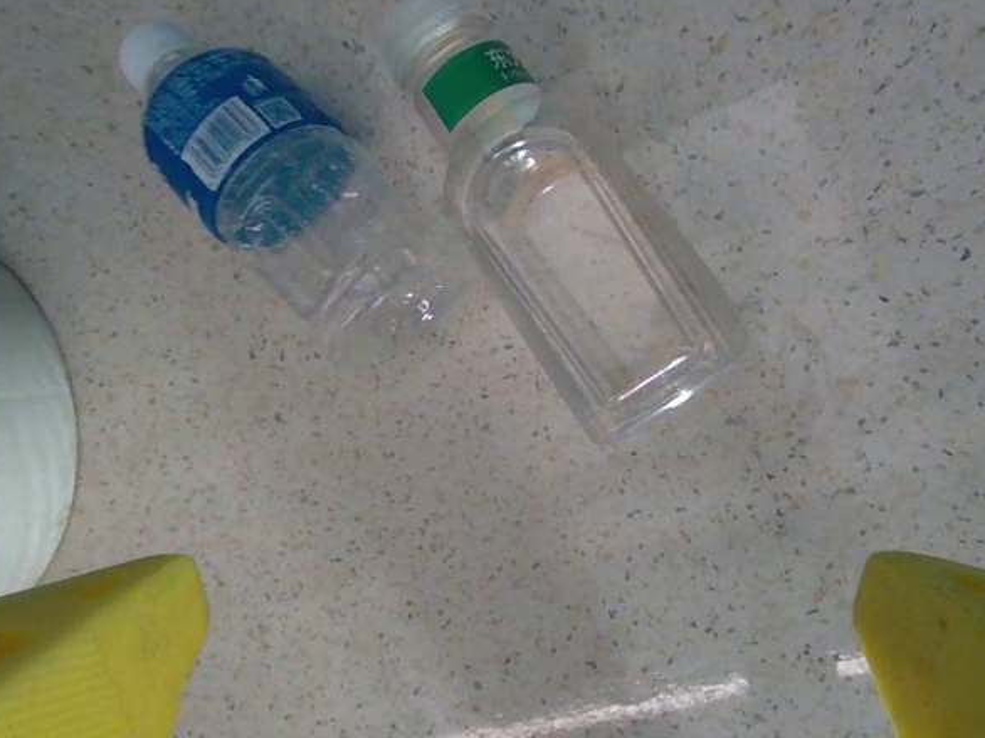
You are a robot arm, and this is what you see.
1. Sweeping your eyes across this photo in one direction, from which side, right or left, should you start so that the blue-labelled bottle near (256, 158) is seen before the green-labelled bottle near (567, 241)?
Left.
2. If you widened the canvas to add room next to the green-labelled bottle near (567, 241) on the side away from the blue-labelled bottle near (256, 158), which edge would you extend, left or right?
Right.
